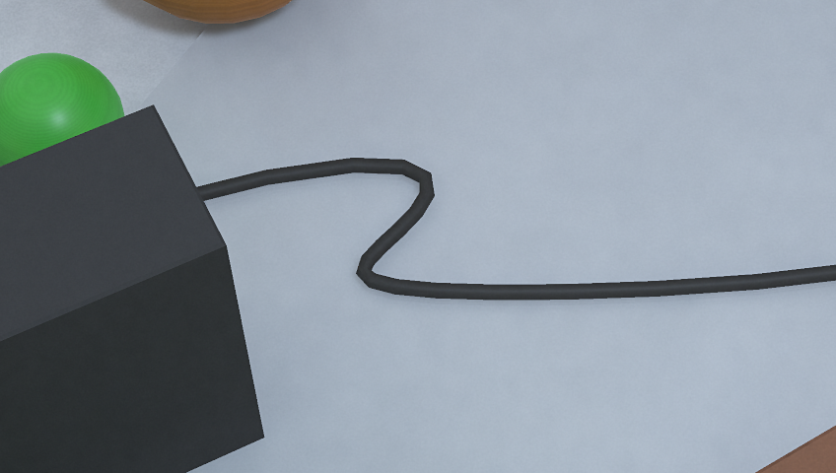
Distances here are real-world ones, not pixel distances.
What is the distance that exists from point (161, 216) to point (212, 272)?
0.66 inches

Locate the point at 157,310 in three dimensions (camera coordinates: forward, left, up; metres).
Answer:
(0.436, 0.058, -0.016)

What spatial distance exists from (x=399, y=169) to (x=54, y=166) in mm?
136

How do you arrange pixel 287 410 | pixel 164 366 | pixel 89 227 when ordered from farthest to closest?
pixel 287 410 > pixel 164 366 > pixel 89 227

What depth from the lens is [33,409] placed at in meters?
0.445

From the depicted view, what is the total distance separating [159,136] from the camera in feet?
1.447

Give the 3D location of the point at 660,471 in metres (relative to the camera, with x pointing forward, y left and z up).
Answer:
(0.506, -0.062, -0.060)

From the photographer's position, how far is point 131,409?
46.7 cm

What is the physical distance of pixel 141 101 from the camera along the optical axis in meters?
0.569

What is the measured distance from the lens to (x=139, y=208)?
432mm

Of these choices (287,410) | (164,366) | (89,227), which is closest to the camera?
(89,227)

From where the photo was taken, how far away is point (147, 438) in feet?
1.581

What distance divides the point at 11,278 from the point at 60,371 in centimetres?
2.6

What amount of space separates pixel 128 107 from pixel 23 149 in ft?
0.174

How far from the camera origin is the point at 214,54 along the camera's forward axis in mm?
576

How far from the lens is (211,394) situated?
1.572ft

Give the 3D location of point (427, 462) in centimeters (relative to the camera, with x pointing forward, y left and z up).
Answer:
(50.8, -0.2, -5.8)

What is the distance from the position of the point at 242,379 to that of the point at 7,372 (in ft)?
0.230

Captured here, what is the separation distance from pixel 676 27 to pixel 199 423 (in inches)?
7.51

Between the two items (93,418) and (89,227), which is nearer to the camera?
(89,227)

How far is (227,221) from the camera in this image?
0.546 m

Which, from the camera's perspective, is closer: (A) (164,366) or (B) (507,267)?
(A) (164,366)

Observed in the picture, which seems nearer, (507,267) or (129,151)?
(129,151)
